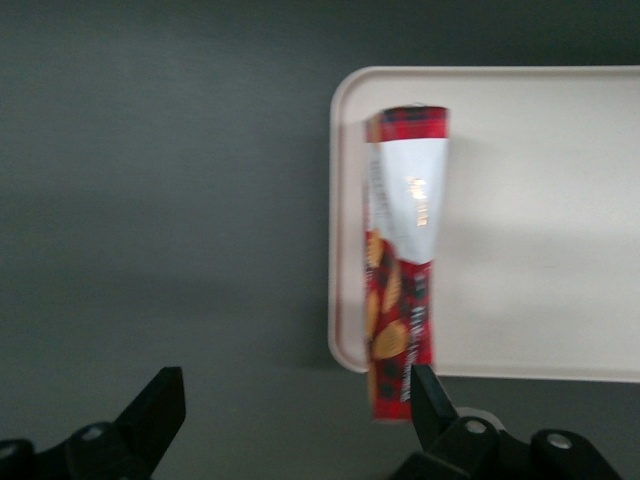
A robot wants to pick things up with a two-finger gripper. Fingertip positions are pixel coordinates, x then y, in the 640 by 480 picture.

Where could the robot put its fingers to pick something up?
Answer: [[346, 262], [441, 263]]

